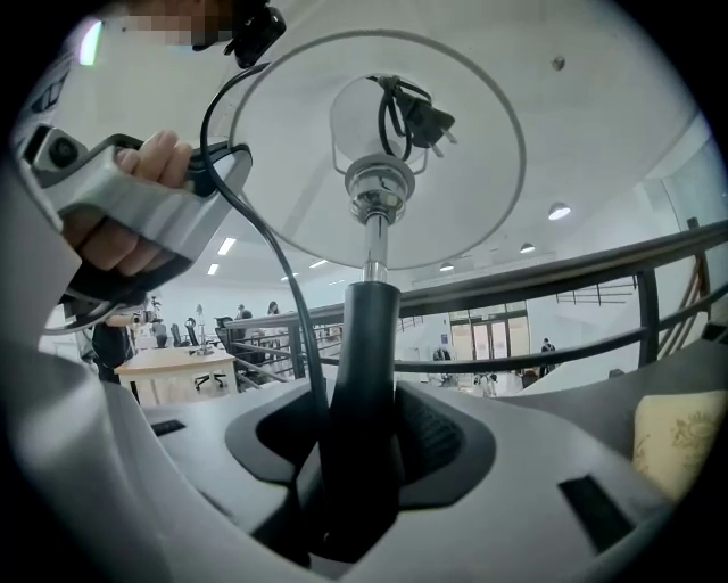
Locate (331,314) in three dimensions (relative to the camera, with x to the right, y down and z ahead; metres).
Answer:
(-0.125, 0.095, 0.660)

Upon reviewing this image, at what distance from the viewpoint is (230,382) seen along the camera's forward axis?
2.972 feet

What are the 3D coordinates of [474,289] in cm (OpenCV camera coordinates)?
(28.3, -0.2, 39.3)

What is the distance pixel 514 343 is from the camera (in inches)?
179.01

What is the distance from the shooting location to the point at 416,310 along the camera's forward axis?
496mm

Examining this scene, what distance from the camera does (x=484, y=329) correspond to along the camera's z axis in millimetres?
5417

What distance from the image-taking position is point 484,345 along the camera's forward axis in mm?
5268

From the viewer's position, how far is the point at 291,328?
85.9cm

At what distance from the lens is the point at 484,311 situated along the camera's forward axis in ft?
18.412

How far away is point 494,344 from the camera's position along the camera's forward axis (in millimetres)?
5019

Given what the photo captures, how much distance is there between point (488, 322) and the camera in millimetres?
5363

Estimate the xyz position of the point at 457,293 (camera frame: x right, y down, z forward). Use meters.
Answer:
(0.248, 0.007, 0.418)
